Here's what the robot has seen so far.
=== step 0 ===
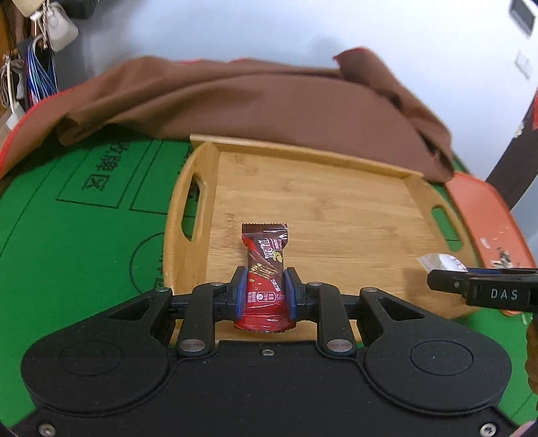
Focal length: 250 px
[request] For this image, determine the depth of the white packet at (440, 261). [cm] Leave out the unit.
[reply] 19.6
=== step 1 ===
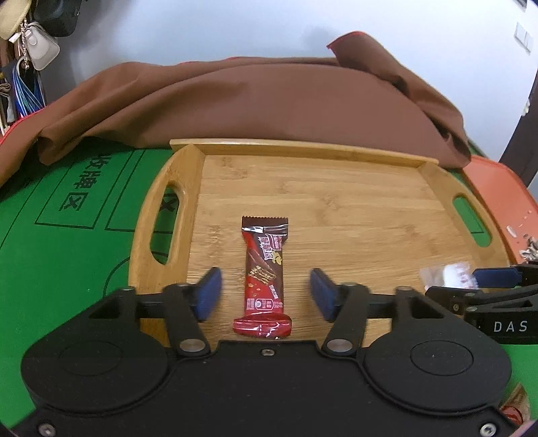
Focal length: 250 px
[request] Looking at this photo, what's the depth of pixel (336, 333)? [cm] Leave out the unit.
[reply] 6.6
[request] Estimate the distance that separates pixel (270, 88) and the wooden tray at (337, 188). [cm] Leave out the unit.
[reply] 15.6
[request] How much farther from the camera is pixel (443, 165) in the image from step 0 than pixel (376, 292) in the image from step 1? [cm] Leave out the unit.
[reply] 24.7
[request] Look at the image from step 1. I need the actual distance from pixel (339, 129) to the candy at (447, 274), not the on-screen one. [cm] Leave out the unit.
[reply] 22.5
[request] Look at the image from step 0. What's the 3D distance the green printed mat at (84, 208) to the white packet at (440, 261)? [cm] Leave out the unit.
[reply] 37.9
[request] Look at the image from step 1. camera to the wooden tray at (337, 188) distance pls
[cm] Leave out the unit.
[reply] 26.4
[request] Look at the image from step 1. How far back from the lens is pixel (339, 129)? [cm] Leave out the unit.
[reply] 31.4
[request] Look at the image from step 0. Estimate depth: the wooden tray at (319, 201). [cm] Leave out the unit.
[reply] 29.4
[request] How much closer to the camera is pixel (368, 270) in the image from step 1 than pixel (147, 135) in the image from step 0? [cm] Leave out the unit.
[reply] 13.8
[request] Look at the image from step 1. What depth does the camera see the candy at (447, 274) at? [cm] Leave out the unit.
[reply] 17.3
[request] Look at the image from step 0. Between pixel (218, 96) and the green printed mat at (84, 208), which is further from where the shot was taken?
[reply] pixel (218, 96)
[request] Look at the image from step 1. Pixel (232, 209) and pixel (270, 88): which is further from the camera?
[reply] pixel (270, 88)
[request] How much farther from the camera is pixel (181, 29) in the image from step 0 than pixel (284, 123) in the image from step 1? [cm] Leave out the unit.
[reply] 32.6
